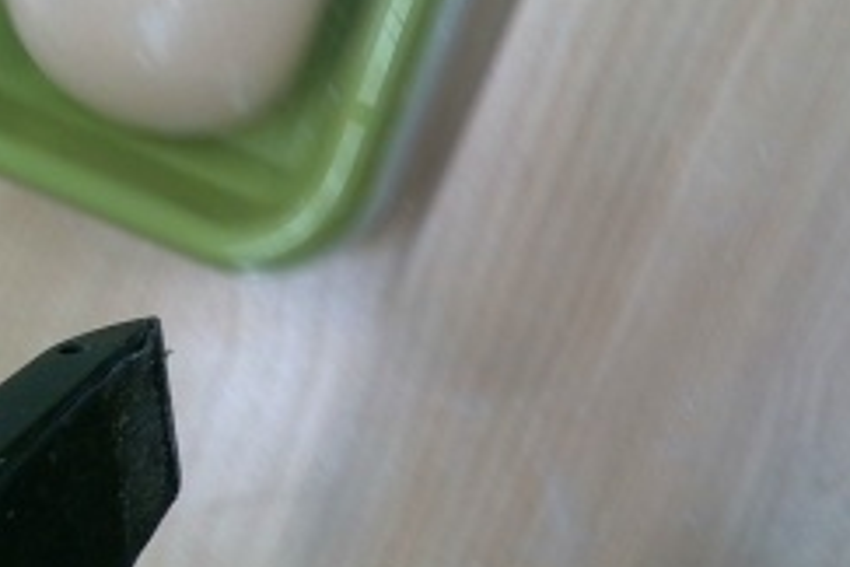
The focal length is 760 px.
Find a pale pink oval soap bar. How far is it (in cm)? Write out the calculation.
Location: (166, 5)
Edge pixels: (15, 24), (316, 24)
Span in pixels = 316 - 15 = 301 px
Physical span: about 4.9 cm
Depth = focal length * physical span / span in pixels = 760 * 4.9 / 301 = 12.4 cm
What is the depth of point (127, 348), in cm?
8.7
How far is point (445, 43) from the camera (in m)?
0.147
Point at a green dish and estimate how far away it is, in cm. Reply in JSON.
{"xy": [250, 194], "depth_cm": 13.4}
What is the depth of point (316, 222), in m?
0.119
